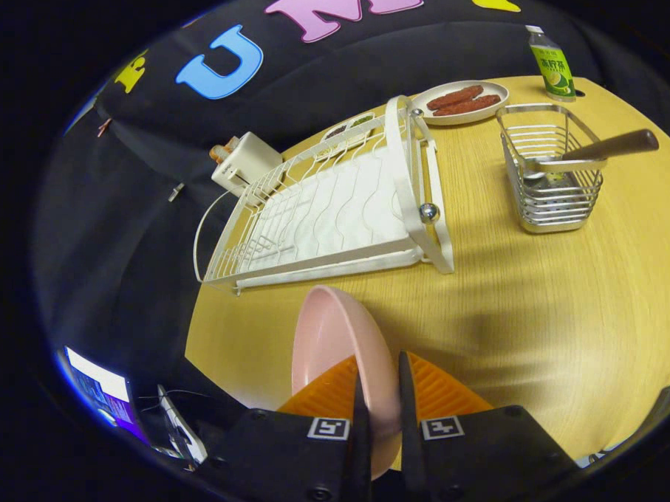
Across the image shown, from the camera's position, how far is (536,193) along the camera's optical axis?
14.1 centimetres

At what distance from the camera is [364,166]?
15.14 inches

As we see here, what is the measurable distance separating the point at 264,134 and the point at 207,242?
57.6 centimetres

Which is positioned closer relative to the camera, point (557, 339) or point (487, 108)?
point (557, 339)

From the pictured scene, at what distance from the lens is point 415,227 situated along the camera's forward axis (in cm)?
14.8

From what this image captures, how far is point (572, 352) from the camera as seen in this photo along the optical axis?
0.328ft

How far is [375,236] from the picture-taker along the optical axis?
28.9 centimetres

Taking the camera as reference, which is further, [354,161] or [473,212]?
[354,161]

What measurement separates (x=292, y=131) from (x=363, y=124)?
50.4 cm

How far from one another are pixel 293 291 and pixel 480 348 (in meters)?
0.256

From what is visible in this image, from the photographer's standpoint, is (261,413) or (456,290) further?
(456,290)

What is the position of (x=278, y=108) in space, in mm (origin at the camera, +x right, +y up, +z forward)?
(-207, 508, 627)

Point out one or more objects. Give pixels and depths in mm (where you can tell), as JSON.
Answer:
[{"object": "wooden table", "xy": [573, 308], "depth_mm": 116}, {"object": "upright green bottle", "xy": [551, 63]}, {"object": "spoon", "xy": [592, 152]}, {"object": "white dish rack", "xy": [330, 205], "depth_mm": 382}, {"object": "metal wire basket", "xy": [551, 179]}, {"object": "pink plate", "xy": [337, 346]}]

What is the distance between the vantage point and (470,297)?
0.188m

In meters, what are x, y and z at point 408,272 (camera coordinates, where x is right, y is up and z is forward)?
(0.076, -0.026, 0.242)

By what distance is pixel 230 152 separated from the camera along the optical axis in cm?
53.1

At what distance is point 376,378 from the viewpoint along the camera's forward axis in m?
0.096

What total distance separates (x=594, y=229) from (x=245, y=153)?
2.093 feet
